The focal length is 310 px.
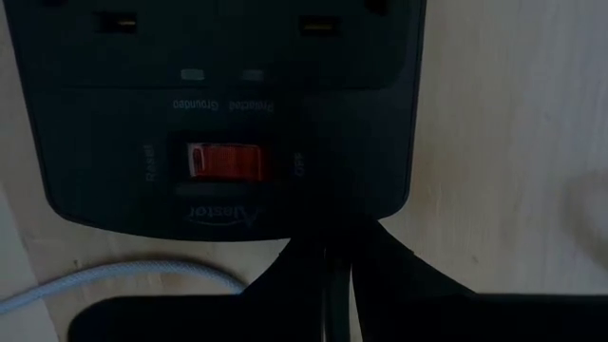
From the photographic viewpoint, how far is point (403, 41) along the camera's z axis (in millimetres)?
77

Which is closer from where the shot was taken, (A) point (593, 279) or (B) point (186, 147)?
(B) point (186, 147)

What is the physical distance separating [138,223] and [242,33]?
5.8 cm

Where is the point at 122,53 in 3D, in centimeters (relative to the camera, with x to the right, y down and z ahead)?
(-4.4, -2.9, 7.3)

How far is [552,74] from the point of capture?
0.310ft

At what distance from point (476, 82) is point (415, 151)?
0.091 ft

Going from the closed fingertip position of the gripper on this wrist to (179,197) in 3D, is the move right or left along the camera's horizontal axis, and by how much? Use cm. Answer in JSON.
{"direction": "left", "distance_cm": 4.4}

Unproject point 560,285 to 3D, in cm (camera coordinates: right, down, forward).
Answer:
(9.3, 4.1, 11.1)

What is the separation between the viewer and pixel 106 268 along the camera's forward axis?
10.2cm

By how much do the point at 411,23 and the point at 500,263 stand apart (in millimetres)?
88

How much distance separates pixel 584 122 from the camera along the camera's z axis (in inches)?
3.91

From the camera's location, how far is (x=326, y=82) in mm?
77

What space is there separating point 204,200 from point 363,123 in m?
0.047

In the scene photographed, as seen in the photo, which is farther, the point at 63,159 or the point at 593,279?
the point at 593,279

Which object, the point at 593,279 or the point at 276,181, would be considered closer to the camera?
the point at 276,181

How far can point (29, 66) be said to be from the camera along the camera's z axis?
7.5cm

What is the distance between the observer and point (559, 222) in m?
0.107

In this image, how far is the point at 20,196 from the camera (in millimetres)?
95

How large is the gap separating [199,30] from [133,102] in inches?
0.94

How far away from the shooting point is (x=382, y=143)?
8.3cm

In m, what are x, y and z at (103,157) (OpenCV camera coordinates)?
(-0.053, -0.004, 0.079)

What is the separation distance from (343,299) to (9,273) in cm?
11.2

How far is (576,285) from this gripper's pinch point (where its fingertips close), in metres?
0.092

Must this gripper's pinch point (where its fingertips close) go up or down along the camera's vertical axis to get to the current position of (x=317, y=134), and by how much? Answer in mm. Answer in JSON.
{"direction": "up", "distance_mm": 29}

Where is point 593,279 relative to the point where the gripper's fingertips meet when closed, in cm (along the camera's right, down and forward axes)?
(9.5, 2.1, 0.3)
